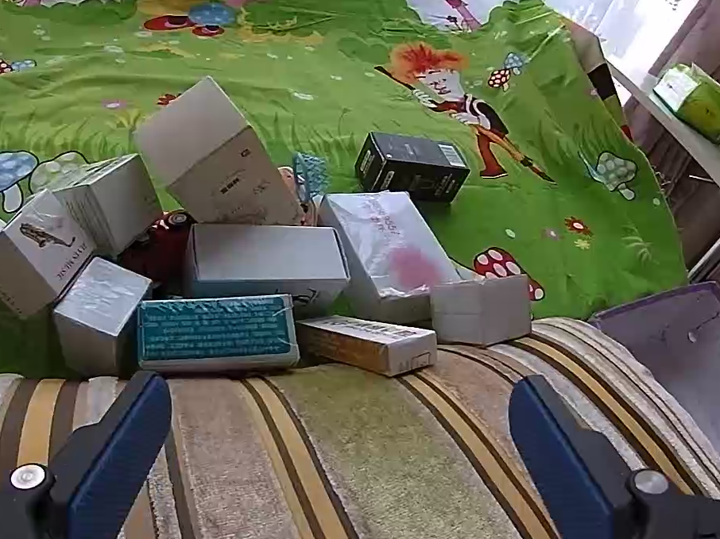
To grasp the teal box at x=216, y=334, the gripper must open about 3.2 centimeters.
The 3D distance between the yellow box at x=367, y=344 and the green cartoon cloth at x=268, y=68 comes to 37.5 centimeters.
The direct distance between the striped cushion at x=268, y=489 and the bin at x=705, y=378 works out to 61.5 centimeters.
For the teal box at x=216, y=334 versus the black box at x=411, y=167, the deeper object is the black box.
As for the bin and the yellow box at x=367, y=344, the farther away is the bin.
